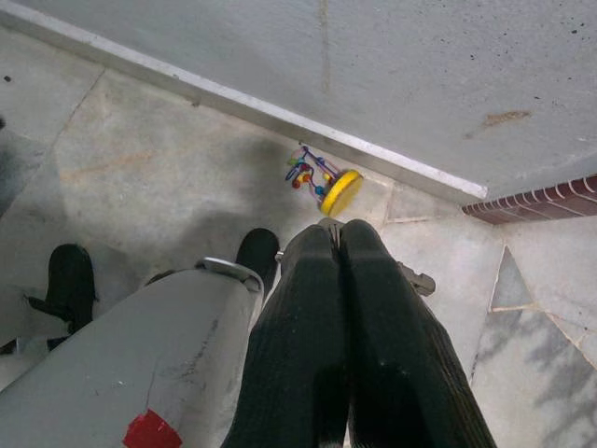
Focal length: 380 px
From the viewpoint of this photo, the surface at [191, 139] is 26.2 inches away.
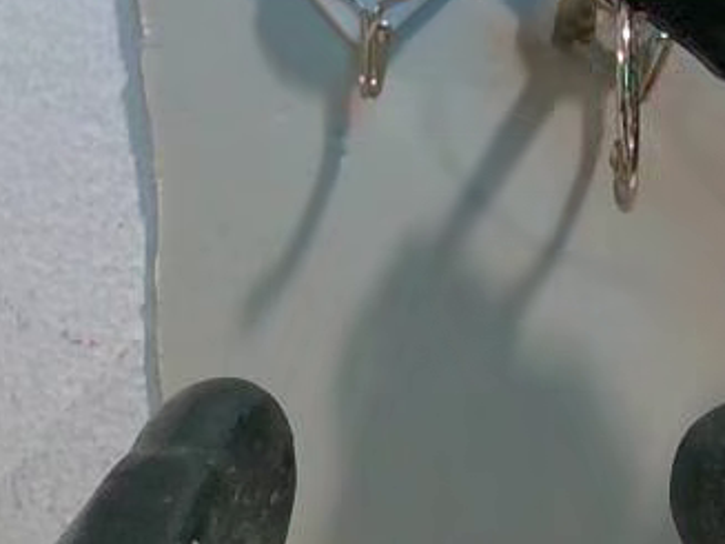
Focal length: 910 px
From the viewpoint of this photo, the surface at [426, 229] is 8.9 inches away.
